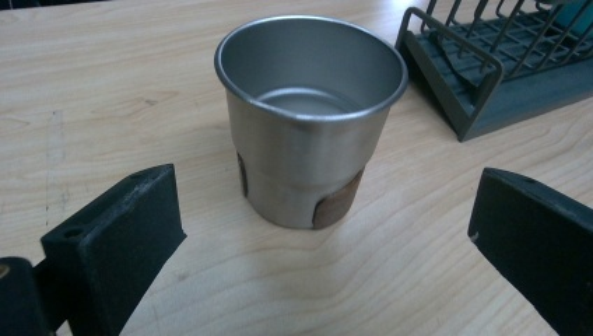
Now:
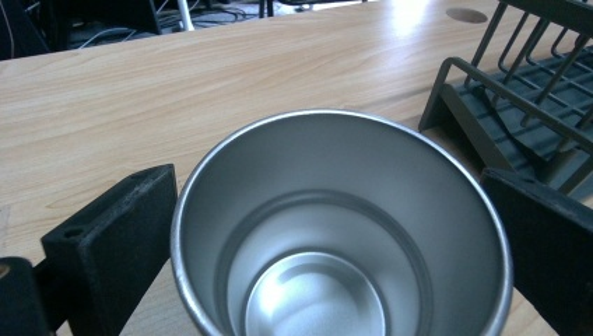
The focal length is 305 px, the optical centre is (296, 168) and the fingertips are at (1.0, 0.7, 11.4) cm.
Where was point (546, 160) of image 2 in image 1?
[476, 86]
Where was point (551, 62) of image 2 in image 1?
[494, 20]
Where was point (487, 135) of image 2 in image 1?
[436, 69]
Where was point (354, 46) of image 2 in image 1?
[346, 10]
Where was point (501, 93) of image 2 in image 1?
[444, 33]
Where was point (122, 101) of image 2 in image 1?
[142, 43]
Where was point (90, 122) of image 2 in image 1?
[118, 56]
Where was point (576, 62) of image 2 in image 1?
[513, 21]
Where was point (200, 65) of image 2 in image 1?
[208, 19]
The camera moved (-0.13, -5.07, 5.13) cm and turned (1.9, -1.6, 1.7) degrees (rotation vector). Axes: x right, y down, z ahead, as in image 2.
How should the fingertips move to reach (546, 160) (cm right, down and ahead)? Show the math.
Same point in image 1: (476, 86)
Lens distortion: small
Without the rotation = (476, 86) rotated by (-1.9, 1.6, -1.7) degrees = (484, 90)
Shift in y = 90 − 160 = -70 px
Pixels from centre = 90 − 168 = -78 px
Depth = (focal length × move down − pixels from centre × move ahead) ÷ shift = (305 × (-5.07) − (-78) × 5.13) ÷ (-70) = (-1546.35 − (-400.14)) ÷ (-70) = -1146.21 ÷ (-70) = 16.4 cm
Right of the camera ≈ 13.6 cm
Down from the camera ≈ -0.4 cm
Offset = (right, down, depth) − fingertips = (13.6, -0.4, 16.4) − (1.0, 0.7, 11.4) = (12.6, -1.1, 5.0) cm
Between the fingers? no
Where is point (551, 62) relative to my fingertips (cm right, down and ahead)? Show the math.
Same point in image 1: (494, 20)
Lens distortion: small
Without the rotation = (494, 20) rotated by (-1.9, 1.6, -1.7) degrees = (499, 24)
Shift in x = 499 − 551 = -52 px
Pixels from centre = 499 − 296 = 203 px
Depth = (focal length × move right − pixels from centre × move ahead) ÷ shift = (305 × (-0.13) − 203 × 5.13) ÷ (-52) = (-39.65 − 1041.39) ÷ (-52) = -1081.04 ÷ (-52) = 20.8 cm
Right of the camera ≈ 17.6 cm
Down from the camera ≈ -7.3 cm
Offset = (right, down, depth) − fingertips = (17.6, -7.3, 20.8) − (1.0, 0.7, 11.4) = (16.6, -8.0, 9.4) cm
Between the fingers? no
